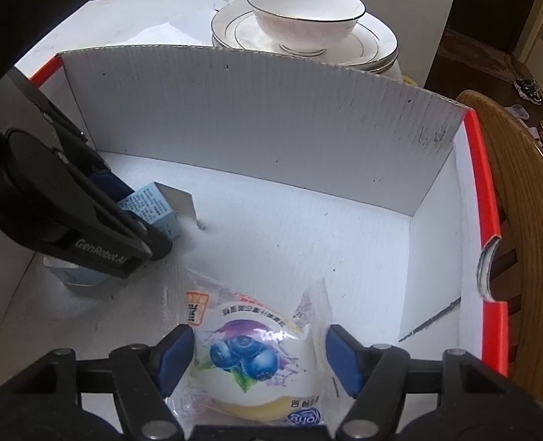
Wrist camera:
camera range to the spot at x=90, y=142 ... 0.265m
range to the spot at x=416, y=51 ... 1.109m
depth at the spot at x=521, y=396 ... 0.054m
